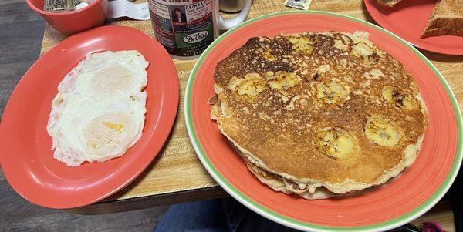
**Any idea how wide the banana slice at (334,142) is, in meters?**
about 0.034 meters

**Looking at the picture, what's the actual width of the fried egg at (99,108), in meters?**
about 0.096 meters

**Measure the fried egg at (99,108) to the banana slice at (334,142), straight line. Measure in meters.**
about 0.236 meters

**Which object lies further away from the lens, the banana slice at (334,142) or the fried egg at (99,108)?**
the fried egg

